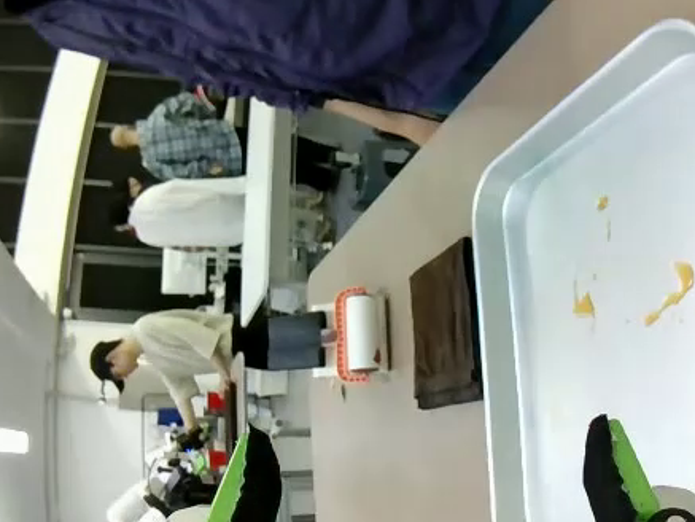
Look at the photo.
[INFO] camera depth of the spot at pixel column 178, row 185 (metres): 3.74
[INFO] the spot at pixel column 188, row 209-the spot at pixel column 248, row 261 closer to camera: spot at pixel column 248, row 261
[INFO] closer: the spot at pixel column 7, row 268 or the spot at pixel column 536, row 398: spot at pixel column 536, row 398
